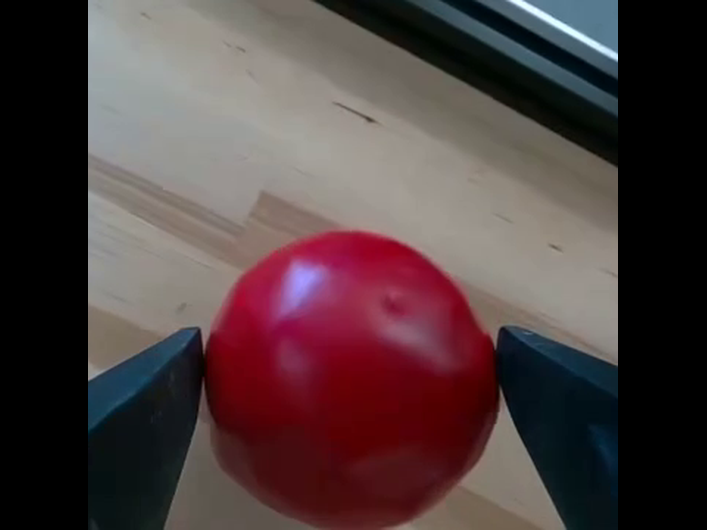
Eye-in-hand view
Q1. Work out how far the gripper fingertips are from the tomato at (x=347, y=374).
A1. About 20 mm.

